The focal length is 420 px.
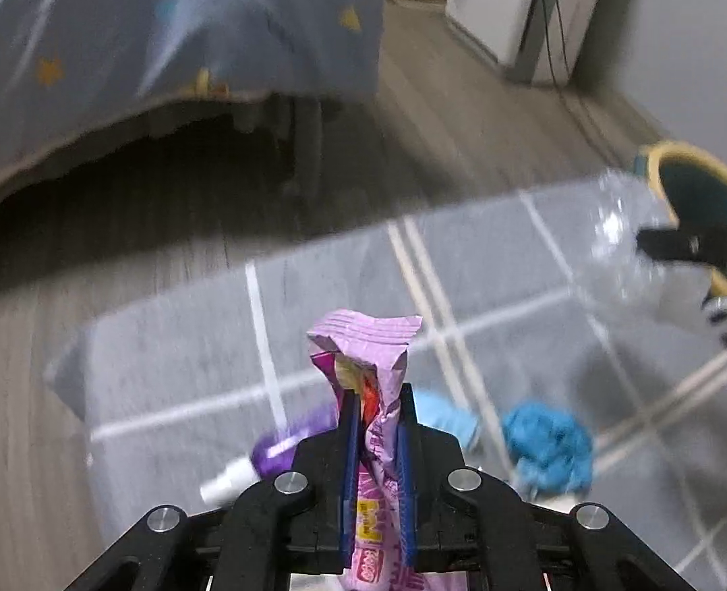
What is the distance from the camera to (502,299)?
306 mm

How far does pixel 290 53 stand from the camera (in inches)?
17.74

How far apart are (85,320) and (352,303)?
0.483 meters

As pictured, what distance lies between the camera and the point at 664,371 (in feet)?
0.891

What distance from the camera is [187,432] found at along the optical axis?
24.6 cm

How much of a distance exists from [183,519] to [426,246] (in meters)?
0.290

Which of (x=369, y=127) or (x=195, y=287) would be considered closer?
(x=195, y=287)

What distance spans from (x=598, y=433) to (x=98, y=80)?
65.9 centimetres

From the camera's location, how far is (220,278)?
307mm

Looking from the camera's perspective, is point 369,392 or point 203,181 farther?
point 203,181

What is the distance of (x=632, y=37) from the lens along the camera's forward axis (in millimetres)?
729

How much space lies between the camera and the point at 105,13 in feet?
1.151

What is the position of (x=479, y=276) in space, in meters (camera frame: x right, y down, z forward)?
(0.090, -0.015, 0.317)

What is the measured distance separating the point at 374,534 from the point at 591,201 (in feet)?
1.255

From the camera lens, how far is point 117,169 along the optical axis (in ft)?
2.324

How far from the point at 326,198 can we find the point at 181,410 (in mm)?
485

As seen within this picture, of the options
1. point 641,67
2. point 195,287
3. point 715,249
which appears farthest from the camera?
point 641,67

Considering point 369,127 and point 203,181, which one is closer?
point 203,181

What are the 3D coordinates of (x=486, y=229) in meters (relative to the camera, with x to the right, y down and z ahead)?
(0.105, -0.057, 0.341)

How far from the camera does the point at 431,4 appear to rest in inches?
49.02

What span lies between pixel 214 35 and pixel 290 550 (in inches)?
20.14

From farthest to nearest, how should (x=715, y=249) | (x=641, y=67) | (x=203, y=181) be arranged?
(x=641, y=67), (x=203, y=181), (x=715, y=249)

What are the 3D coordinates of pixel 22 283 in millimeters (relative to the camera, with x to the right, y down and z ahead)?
(-619, -23, 565)
